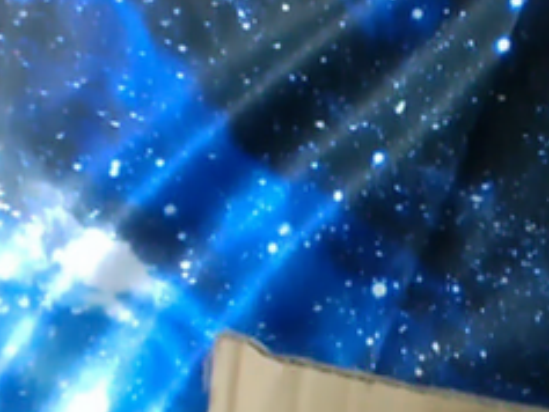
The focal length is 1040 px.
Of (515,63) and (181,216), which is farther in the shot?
(181,216)

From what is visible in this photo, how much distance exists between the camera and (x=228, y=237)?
0.44 meters

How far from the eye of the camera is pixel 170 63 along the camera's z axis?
1.457 ft

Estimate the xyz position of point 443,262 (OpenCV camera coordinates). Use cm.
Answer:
(7.0, 2.4, 43.2)

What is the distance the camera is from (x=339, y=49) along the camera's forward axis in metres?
0.43

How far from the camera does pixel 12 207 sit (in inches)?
18.16

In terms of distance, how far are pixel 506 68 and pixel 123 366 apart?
203 mm

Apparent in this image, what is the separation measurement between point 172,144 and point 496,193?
0.14m

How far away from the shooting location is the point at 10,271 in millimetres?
463

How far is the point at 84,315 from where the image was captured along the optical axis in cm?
45.6

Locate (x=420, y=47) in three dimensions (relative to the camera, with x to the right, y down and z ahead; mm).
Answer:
(59, -64, 420)

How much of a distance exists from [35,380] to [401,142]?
18.6 centimetres

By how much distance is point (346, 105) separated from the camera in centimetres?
42.8

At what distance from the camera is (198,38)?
0.44m

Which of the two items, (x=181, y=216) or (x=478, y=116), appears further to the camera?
(x=181, y=216)

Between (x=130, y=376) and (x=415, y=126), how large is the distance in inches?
6.31

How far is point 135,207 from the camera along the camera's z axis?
17.66 inches

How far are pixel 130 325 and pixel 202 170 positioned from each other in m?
0.07

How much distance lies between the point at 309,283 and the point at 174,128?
0.278 ft

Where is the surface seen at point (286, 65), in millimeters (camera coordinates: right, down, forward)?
(5, -57, 432)
